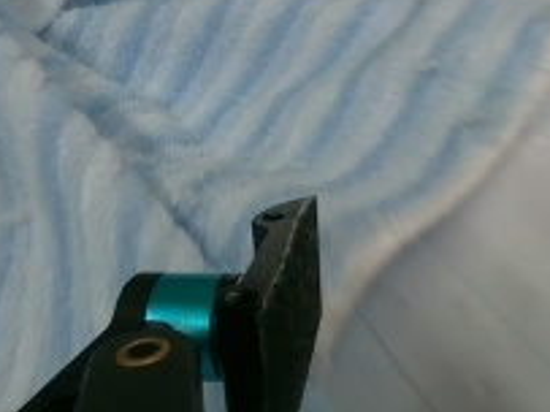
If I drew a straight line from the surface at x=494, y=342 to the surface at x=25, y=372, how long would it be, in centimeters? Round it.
About 10 cm

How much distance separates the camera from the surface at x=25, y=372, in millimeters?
About 139 mm

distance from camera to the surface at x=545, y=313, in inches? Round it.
About 5 in

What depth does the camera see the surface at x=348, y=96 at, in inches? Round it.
About 7 in

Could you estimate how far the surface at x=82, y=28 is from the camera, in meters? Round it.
About 0.23 m

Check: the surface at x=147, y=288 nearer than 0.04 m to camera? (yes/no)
No

